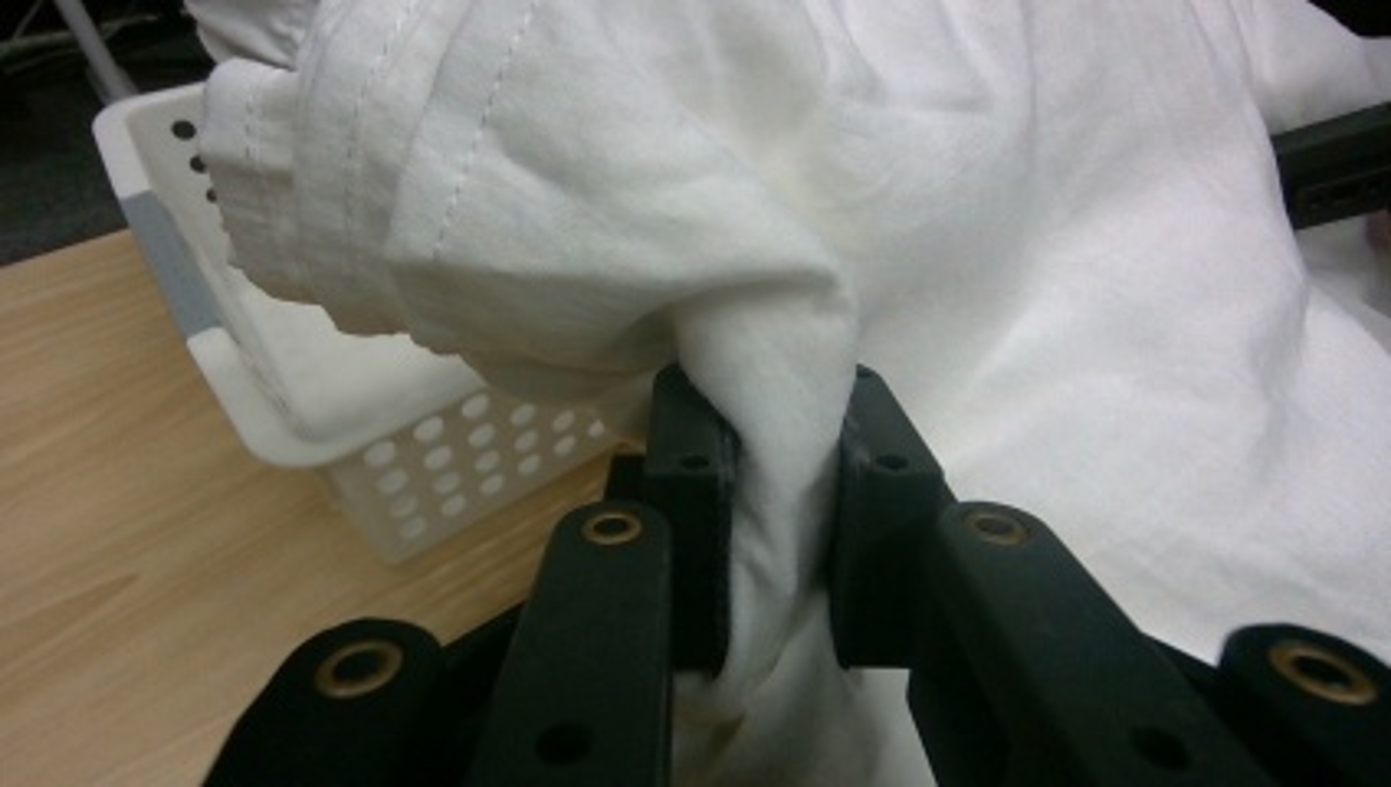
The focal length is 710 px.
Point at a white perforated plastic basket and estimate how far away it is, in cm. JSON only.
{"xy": [283, 362], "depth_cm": 30.4}
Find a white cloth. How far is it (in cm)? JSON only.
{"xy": [939, 188], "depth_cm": 11.6}
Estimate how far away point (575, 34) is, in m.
0.085
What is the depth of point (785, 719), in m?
0.083
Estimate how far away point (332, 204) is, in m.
0.094
